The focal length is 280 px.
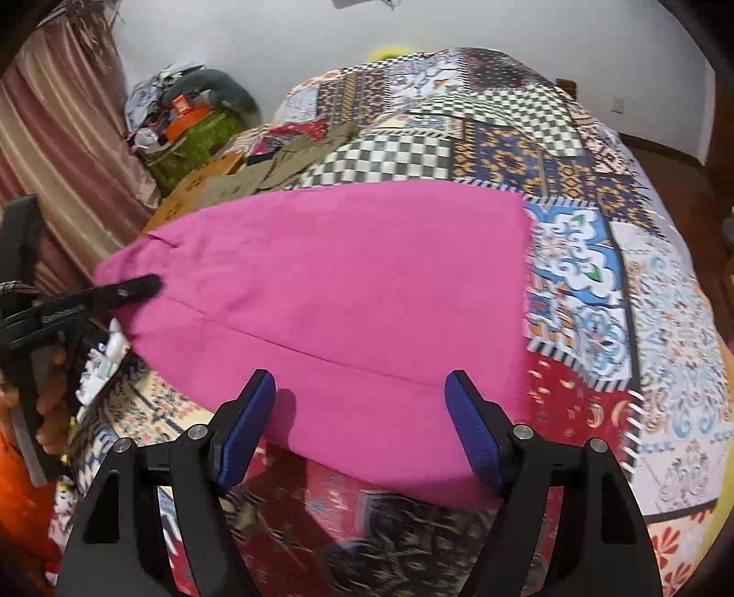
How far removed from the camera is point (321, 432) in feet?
0.367

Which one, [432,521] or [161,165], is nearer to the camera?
[432,521]

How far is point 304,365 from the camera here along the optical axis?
13.6cm

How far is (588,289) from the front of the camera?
0.179 metres

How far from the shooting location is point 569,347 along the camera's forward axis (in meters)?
0.142

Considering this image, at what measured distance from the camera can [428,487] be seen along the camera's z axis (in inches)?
3.55

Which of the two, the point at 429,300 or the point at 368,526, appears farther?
the point at 429,300

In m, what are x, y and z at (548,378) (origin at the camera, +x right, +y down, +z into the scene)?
(0.104, 0.041, 0.126)

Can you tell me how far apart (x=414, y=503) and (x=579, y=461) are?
0.063 meters

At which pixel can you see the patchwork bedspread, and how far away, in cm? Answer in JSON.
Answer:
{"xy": [574, 257], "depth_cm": 19.9}

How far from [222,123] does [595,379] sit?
1.888 m

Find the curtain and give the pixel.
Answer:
(60, 138)

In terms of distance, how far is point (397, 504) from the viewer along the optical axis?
90 mm

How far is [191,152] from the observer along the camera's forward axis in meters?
1.228

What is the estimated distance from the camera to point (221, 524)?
43mm

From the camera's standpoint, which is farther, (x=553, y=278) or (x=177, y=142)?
(x=177, y=142)

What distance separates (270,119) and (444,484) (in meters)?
1.924

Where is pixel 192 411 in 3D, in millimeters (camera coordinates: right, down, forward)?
(-93, 60, 131)

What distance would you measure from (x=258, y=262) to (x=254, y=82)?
174.3cm
